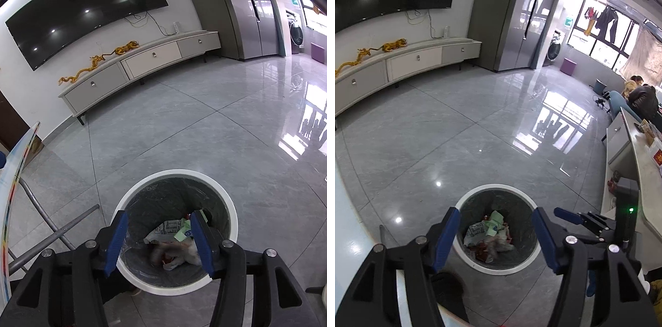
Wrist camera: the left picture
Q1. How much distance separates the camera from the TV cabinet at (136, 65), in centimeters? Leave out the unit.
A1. 124.9

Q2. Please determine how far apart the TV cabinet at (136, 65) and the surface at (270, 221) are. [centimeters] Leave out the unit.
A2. 153.4

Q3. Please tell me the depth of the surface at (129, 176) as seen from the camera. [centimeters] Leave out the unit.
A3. 74.2

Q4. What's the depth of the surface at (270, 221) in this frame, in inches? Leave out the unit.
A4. 16.7

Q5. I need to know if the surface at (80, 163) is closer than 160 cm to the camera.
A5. yes

